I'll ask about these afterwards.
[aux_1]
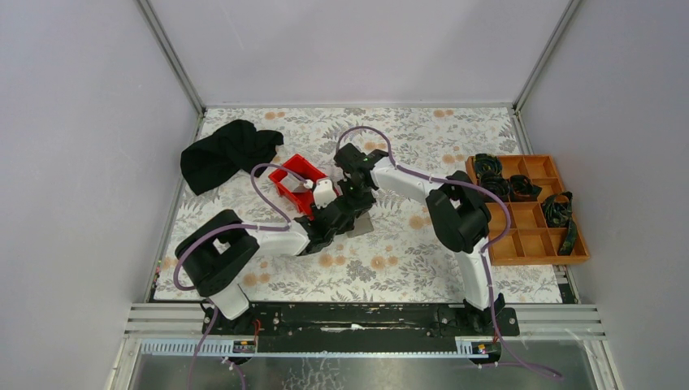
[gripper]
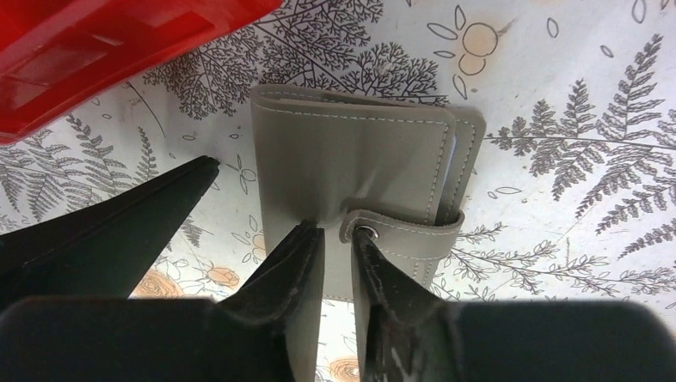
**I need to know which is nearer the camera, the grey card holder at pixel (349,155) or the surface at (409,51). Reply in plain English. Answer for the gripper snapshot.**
The nearer one is the surface at (409,51).

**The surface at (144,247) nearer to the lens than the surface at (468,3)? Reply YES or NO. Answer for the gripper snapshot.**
NO

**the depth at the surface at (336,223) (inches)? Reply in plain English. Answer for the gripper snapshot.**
I'd say 6.3 in.

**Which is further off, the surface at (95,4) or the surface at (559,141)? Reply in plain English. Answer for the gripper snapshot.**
The surface at (559,141) sits farther back.

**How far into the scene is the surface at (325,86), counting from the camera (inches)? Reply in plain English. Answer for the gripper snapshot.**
Approximately 5.2 in.

